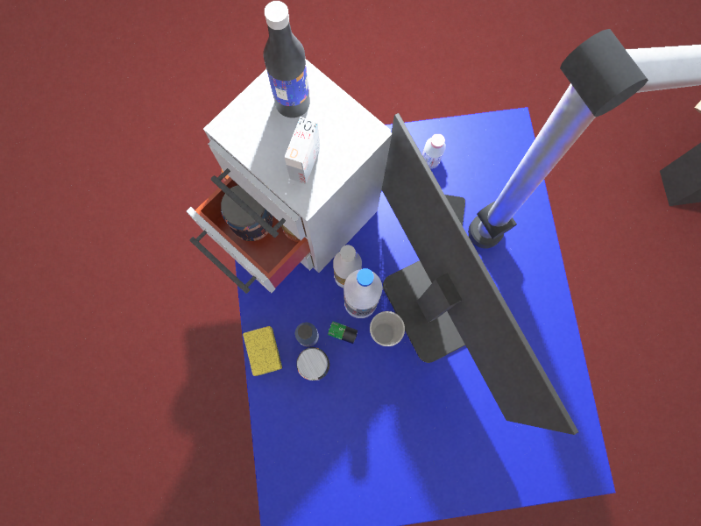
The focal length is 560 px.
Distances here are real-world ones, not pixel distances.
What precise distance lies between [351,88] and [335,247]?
1.33 metres

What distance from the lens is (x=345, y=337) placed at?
48.69 inches

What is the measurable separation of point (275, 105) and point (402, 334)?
0.53m

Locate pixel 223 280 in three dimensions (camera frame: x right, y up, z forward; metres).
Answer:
(-0.497, -0.070, 2.182)

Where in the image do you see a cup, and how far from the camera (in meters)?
(386, 329), 1.267 meters

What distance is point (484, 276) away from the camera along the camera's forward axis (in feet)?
2.75

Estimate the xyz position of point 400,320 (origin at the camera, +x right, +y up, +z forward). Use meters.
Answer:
(0.105, -0.120, 1.163)

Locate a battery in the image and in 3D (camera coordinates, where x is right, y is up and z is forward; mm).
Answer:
[343, 332], at (-17, -155, 1236)

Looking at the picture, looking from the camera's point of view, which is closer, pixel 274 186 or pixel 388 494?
pixel 274 186

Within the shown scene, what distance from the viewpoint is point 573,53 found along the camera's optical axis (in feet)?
1.90

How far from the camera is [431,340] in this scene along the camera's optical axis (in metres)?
1.26

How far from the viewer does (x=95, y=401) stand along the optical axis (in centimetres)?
207.7

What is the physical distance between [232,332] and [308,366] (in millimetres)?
1051

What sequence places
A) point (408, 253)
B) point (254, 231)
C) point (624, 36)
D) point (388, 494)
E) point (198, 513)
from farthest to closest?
point (624, 36), point (198, 513), point (408, 253), point (388, 494), point (254, 231)

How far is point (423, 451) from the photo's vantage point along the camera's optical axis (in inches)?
47.79

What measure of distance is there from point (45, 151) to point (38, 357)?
0.84 metres

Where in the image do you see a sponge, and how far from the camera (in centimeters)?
(262, 351), 121.8 centimeters

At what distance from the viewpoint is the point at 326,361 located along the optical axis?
115.7 centimetres

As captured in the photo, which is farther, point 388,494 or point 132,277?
point 132,277

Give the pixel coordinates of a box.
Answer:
[302, 150]

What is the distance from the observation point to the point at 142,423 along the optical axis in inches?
81.18
